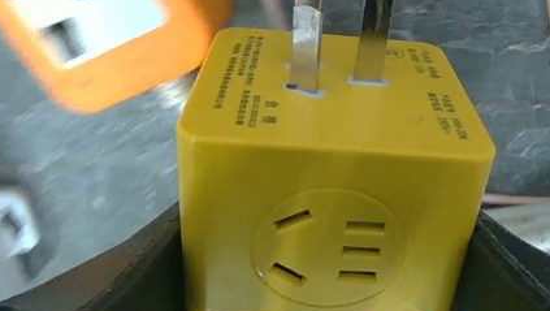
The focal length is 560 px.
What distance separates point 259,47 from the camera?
0.133 meters

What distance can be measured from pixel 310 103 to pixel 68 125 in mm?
119

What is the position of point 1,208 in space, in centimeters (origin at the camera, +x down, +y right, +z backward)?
(2.0, -10.1, -22.0)

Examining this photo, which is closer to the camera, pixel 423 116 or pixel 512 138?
pixel 423 116

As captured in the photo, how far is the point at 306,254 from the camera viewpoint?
0.113 meters

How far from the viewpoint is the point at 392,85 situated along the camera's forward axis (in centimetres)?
12.1

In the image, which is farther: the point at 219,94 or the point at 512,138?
the point at 512,138

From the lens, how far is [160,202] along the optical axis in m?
0.217

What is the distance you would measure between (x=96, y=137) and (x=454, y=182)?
139 mm

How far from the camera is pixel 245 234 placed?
0.364ft

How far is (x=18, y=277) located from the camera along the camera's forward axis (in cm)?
23.7

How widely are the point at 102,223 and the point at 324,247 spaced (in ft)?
0.446

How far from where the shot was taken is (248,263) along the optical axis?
11.5 centimetres

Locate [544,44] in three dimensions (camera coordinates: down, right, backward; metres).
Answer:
(-0.036, 0.086, -0.172)

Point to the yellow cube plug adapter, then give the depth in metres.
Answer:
(334, 208), 0.107 metres

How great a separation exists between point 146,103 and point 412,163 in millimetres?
118

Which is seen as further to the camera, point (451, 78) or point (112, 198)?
point (112, 198)

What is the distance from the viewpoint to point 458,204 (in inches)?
4.16
